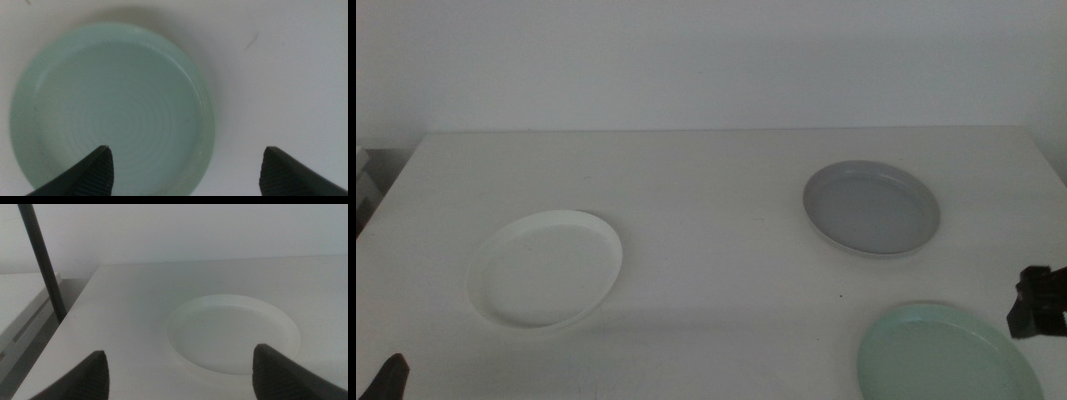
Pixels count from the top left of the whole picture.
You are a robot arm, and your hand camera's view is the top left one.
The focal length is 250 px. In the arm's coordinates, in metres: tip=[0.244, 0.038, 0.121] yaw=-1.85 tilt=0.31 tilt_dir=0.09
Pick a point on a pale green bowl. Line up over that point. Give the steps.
Pale green bowl: pixel (111, 109)
Where the gripper would land: (194, 123)
Offset right in the image ≈ -0.079 m
Offset up in the image ≈ 0.012 m
Image right, in the arm's axes = (cos(yaw), sin(yaw)) = (cos(-1.85), sin(-1.85)) = (-0.276, -0.961)
Image up, in the arm's axes = (-sin(yaw), cos(yaw)) = (0.961, -0.276)
Move = offset right × image right + offset up × image up = -0.079 × (-0.276, -0.961) + 0.012 × (0.961, -0.276) = (0.033, 0.073) m
New position = tip + move = (0.244, 0.038) + (0.033, 0.073) = (0.277, 0.111) m
Distance to move = √(0.033² + 0.073²) = 0.080 m
Lined up to begin with (within 0.02 m)? 0.080 ≥ 0.02, so no
